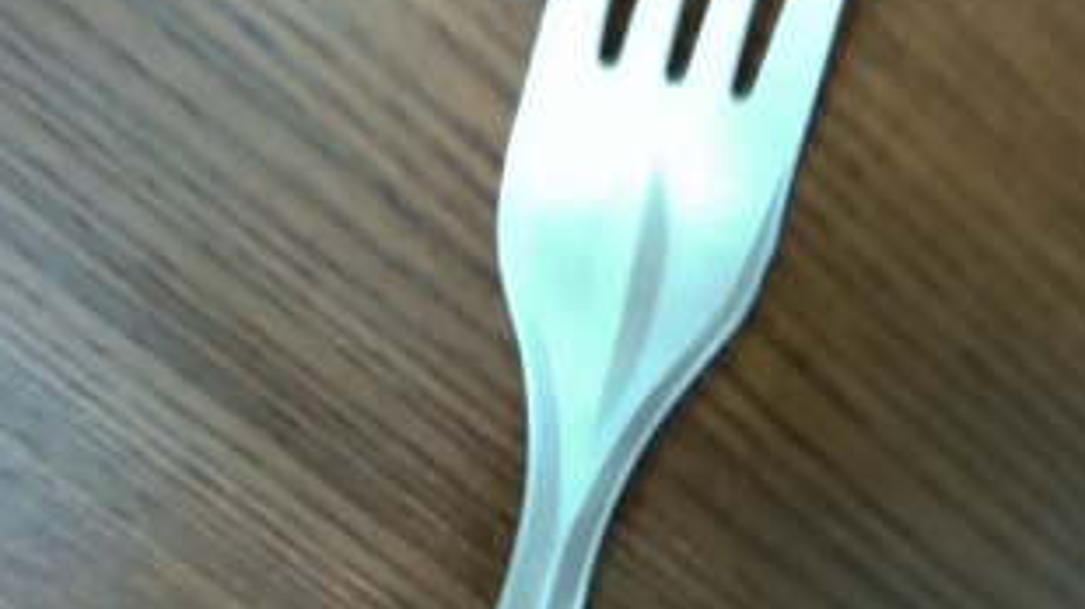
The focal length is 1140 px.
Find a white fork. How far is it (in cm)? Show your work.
Position in the image: (652, 159)
Edges: (506, 278), (725, 339)
Size in the image = sqrt((725 - 506)^2 + (339 - 278)^2) = 227 px
True size: about 2.2 cm
Distance from the camera = focal length * true size / size in the image = 1140 * 2.2 / 227 = 11.0 cm
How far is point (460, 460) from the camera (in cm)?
11.7
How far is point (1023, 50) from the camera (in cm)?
10.9
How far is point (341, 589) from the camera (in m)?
0.120
